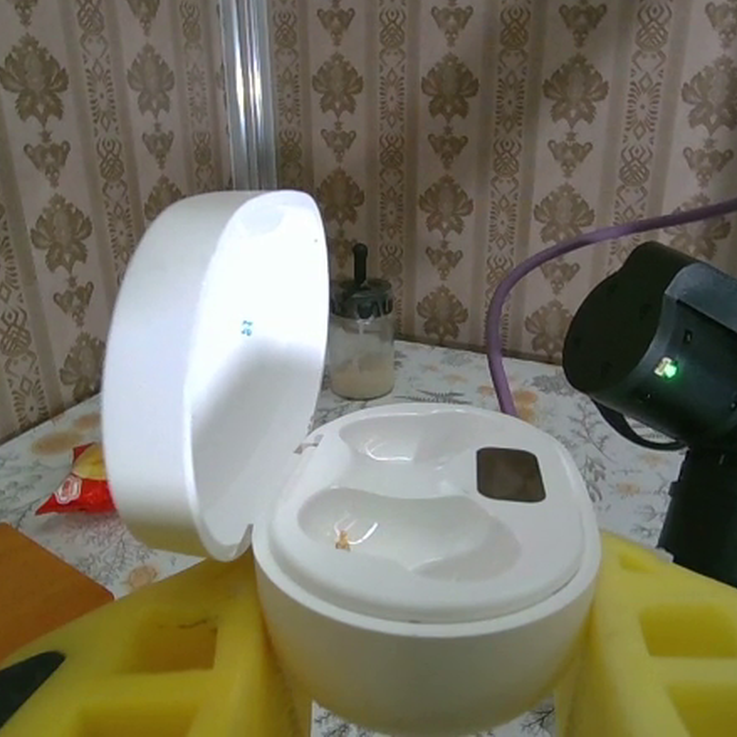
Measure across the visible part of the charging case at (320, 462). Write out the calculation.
Real span ≈ 5.8 cm
Endpoints: (127, 272), (550, 689)
Span in pixels = √((550 − 127)² + (689 − 272)²) = 594 px
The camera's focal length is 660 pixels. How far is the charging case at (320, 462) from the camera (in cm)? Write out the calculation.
Depth = focal length × real span / span in pixels = 660 × 5.8 / 594 = 6.4 cm
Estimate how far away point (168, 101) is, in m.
0.712
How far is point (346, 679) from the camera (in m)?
0.062
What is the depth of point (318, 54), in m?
0.779
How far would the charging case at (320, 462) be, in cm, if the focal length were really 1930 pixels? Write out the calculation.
Depth = focal length × real span / span in pixels = 1930 × 5.8 / 594 = 18.8 cm
